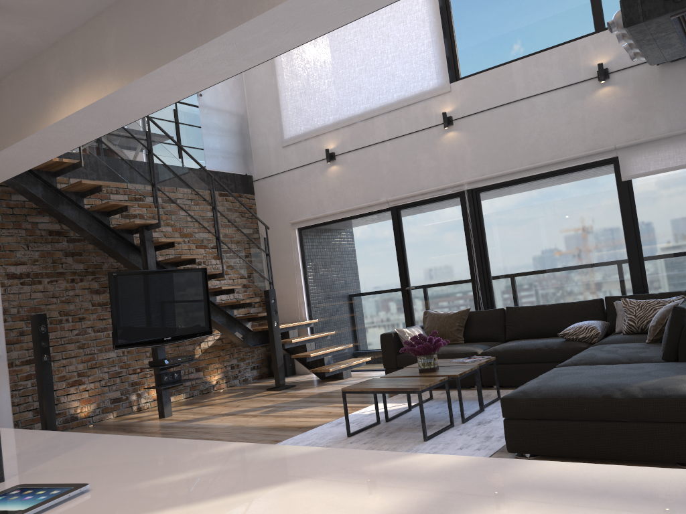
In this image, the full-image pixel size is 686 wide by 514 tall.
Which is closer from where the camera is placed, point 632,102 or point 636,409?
point 636,409

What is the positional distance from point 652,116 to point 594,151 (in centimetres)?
59

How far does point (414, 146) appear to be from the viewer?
23.6 feet

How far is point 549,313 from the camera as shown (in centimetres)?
581

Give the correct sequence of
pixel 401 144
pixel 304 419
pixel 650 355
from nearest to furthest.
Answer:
1. pixel 650 355
2. pixel 304 419
3. pixel 401 144

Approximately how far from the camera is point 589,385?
315cm

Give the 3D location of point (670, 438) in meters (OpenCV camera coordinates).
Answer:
(1.55, 0.81, 2.81)

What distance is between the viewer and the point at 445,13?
6.93 metres

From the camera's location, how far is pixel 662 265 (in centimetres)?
574

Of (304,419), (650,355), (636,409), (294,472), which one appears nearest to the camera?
(294,472)

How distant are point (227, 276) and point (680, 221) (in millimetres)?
5422

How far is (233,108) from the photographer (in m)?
8.55

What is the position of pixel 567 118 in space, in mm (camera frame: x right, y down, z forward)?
(2319, -1529, 6130)

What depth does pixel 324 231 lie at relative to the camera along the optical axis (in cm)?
812

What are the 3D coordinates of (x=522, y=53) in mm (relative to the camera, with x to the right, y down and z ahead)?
(1953, -2306, 6448)

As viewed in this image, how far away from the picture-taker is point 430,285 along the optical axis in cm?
721

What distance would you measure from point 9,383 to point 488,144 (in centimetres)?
551

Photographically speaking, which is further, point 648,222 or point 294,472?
point 648,222

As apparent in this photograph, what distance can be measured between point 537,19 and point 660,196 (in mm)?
2284

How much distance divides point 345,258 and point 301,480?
22.7 ft

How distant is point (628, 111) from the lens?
5797mm

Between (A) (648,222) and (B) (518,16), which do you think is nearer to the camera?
(A) (648,222)

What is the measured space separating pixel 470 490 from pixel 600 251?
577 centimetres
